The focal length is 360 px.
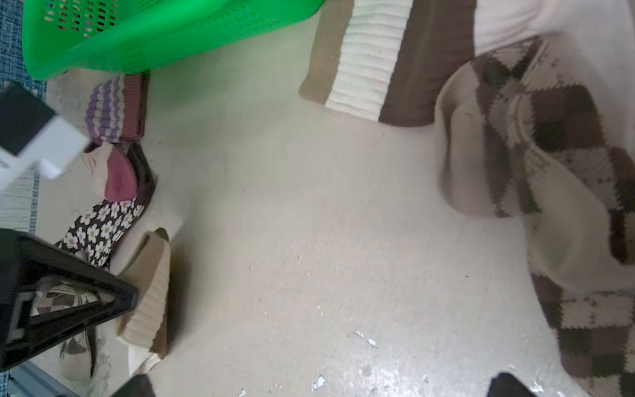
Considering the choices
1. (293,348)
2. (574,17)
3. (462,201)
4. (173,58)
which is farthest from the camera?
(173,58)

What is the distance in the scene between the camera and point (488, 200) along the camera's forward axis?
18.5 centimetres

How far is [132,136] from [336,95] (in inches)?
10.86

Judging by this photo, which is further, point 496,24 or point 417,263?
point 417,263

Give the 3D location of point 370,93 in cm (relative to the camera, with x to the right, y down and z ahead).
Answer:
(3.6, -6.6, 24.0)

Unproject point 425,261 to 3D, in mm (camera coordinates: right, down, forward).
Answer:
(64, 34, 210)

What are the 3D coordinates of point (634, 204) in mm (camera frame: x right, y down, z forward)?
(127, 2, 141)

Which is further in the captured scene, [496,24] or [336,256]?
[336,256]

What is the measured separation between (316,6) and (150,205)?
0.865 ft

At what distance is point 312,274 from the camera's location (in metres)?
0.258

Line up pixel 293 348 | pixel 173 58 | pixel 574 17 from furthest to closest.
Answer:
1. pixel 173 58
2. pixel 293 348
3. pixel 574 17

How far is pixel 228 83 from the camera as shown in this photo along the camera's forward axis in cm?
32.9

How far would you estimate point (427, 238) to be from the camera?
21.0 cm

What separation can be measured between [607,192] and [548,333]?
0.232 ft

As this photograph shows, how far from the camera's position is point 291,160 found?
276 mm

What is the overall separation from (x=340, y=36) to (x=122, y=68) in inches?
10.30

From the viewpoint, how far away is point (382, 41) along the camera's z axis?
236 mm

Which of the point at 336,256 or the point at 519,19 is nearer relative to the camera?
the point at 519,19

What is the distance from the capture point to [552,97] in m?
0.147

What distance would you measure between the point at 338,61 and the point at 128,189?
0.912 ft

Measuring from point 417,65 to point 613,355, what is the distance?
16.1cm

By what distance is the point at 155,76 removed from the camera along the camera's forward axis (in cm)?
40.7

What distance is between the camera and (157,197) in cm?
38.8
